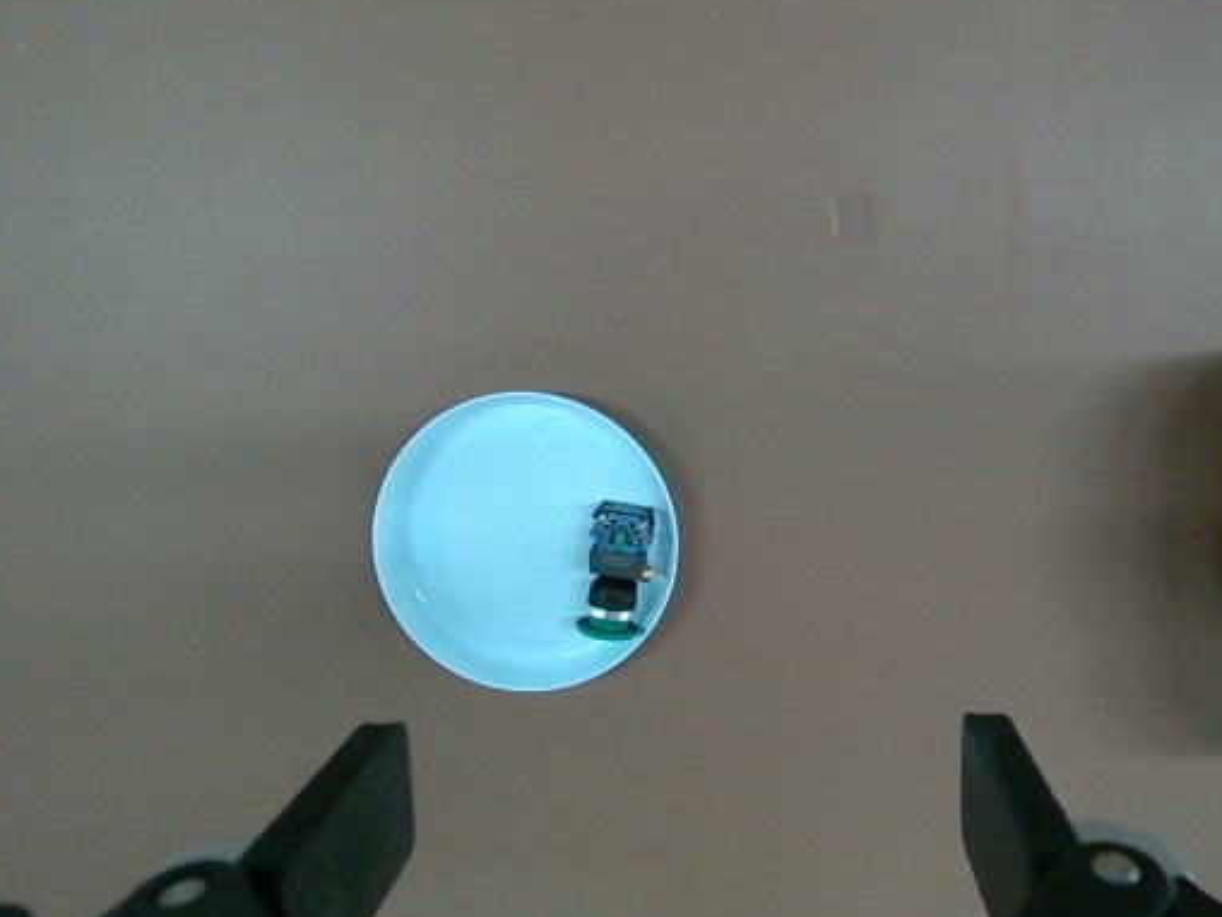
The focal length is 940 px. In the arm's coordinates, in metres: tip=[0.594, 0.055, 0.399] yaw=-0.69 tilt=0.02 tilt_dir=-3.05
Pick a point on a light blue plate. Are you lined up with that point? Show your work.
Light blue plate: pixel (494, 489)
Going straight down, the gripper lands at: (745, 413)
Error right in the image ≈ -0.156 m
Error up in the image ≈ -0.044 m
Image right, in the arm's axes = (cos(yaw), sin(yaw)) = (cos(-0.69), sin(-0.69)) = (0.771, -0.637)
Image up, in the arm's axes = (-sin(yaw), cos(yaw)) = (0.637, 0.771)
Move = error right × image right + error up × image up = -0.156 × (0.771, -0.637) + (-0.044) × (0.637, 0.771) = (-0.148, 0.065) m
Target = tip + move = (0.594, 0.055) + (-0.148, 0.065) = (0.446, 0.120) m
Length of the move = √((-0.148)² + 0.065²) = 0.162 m
Lined up (within 0.02 m)? 0.162 ≥ 0.02, so no
